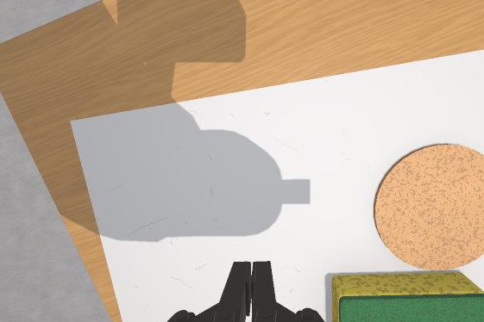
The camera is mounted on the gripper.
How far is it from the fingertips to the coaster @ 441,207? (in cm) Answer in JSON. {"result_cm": 16.1}
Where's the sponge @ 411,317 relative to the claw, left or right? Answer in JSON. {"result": "right"}
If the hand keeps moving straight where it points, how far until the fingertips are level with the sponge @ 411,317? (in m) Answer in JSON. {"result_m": 0.049}
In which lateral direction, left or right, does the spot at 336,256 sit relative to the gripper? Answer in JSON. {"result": "right"}
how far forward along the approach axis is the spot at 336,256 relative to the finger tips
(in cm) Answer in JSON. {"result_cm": 8.4}
